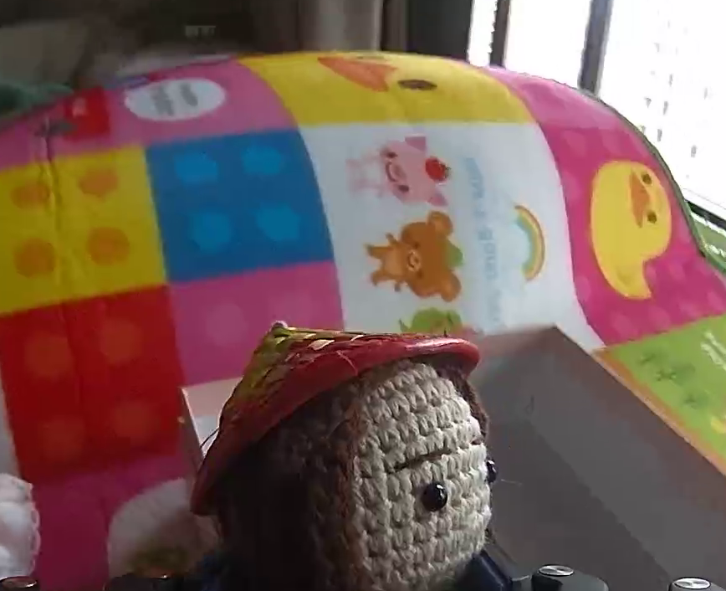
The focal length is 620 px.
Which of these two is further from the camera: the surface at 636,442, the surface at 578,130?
The surface at 578,130 is farther.
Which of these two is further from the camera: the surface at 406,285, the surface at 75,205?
The surface at 406,285 is farther.
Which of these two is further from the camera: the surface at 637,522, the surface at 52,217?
The surface at 52,217 is farther.
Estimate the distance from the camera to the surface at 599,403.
Its depth is about 0.287 m.
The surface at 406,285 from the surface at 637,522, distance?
The distance is about 0.199 m.
